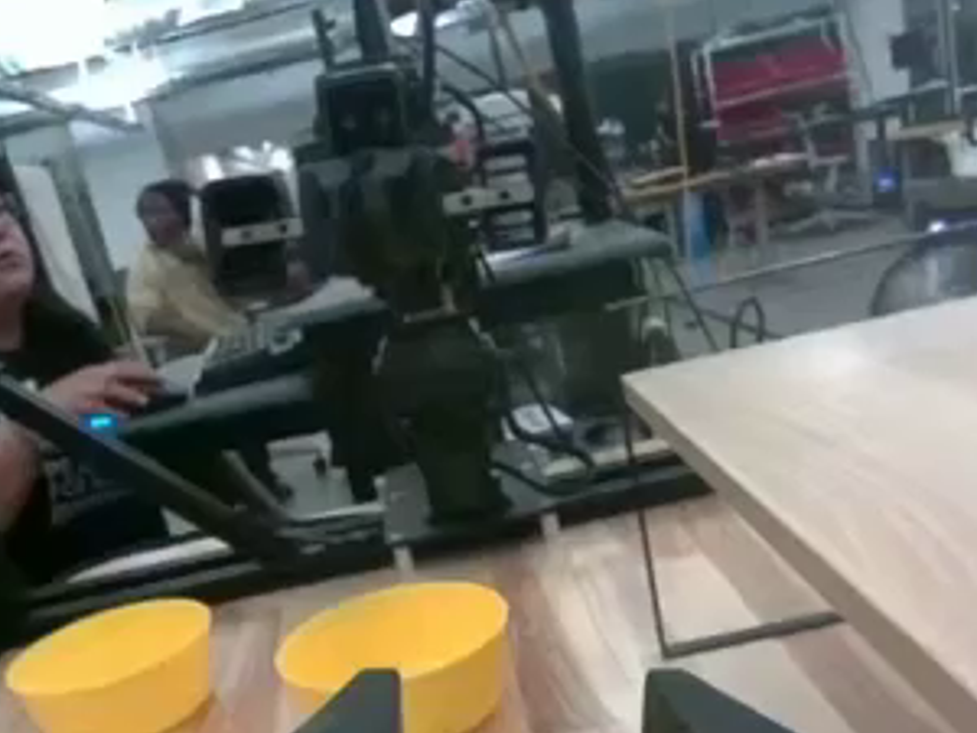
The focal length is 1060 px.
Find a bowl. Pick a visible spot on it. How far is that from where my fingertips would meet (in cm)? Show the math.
Where the fingertips would meet: pixel (523, 704), depth ≈ 10.9 cm
Bowl: pixel (421, 630), depth ≈ 55.8 cm
Ahead = object depth - fingertip depth = 55.8 - 10.9 = 44.9 cm
Right of the fingertips ≈ -1.0 cm
Down from the fingertips ≈ 3.7 cm
Distance = √(ahead² + right² + down²) = √(44.9² + (-1.0)² + 3.7²) = 45.1 cm
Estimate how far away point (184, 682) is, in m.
0.580
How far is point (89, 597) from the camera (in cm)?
80.6
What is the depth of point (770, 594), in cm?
58.5
